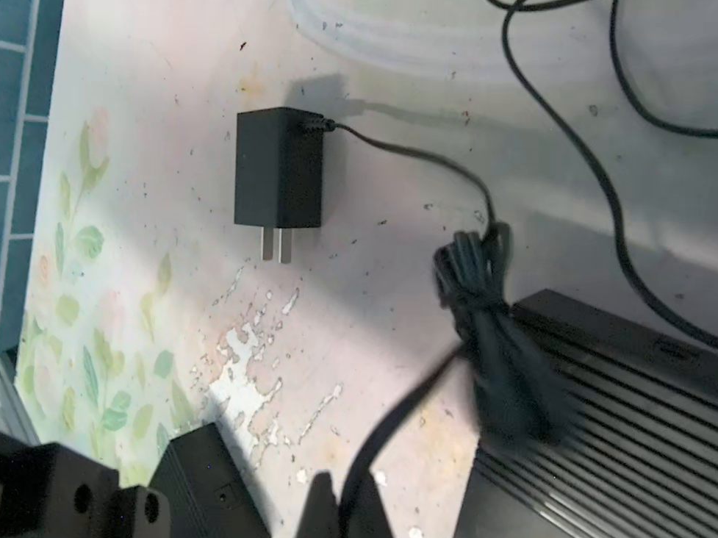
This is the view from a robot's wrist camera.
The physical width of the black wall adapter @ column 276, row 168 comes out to 40 mm.
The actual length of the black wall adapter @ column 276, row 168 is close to 69 mm.
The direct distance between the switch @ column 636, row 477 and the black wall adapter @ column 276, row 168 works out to 157 mm.
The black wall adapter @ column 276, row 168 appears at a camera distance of 214 mm.
